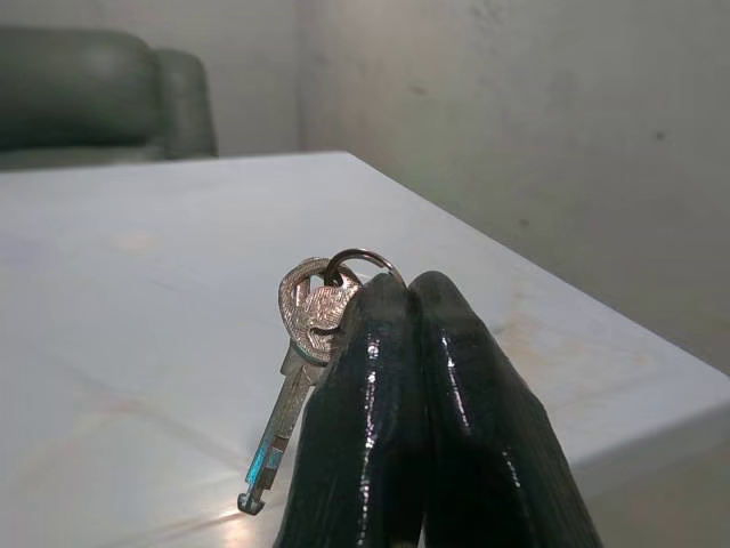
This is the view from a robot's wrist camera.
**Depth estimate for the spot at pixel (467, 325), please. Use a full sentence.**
The z-distance from the camera to the spot at pixel (467, 325) is 73mm.

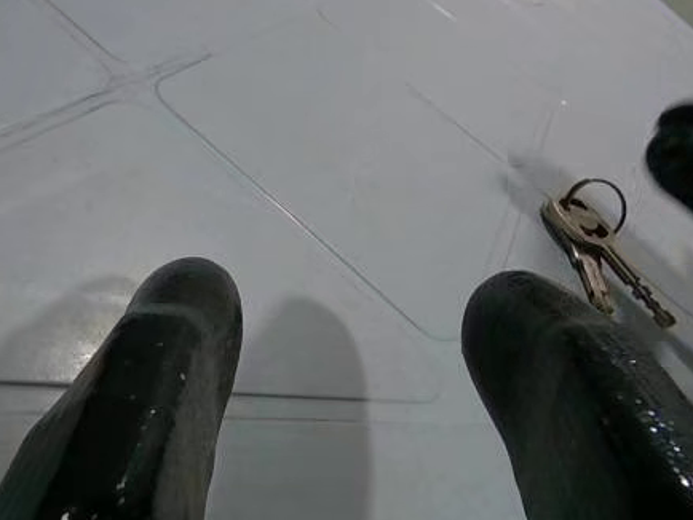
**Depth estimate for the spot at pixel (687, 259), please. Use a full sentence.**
The z-distance from the camera to the spot at pixel (687, 259) is 262mm.

